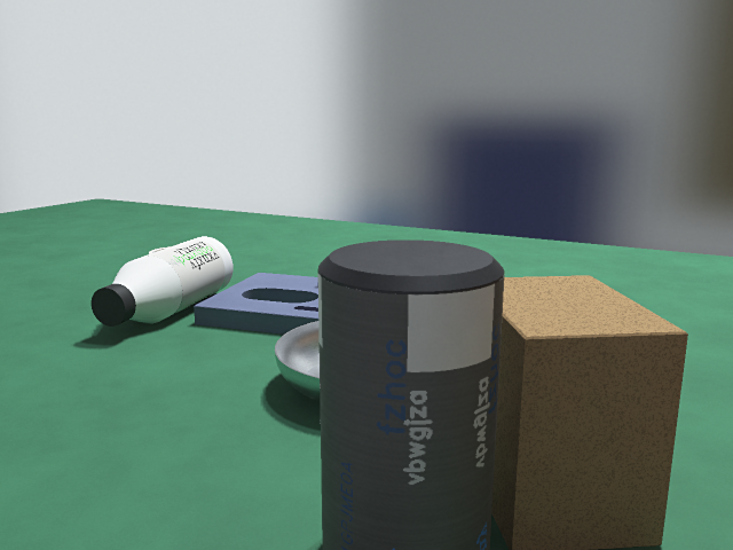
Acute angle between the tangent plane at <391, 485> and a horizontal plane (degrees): 90°
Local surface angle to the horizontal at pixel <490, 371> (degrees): 90°
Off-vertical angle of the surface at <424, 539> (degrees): 0°
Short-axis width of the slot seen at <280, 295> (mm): 37 mm
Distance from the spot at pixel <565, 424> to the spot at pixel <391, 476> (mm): 75 mm
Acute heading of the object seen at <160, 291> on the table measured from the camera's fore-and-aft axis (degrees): 17°
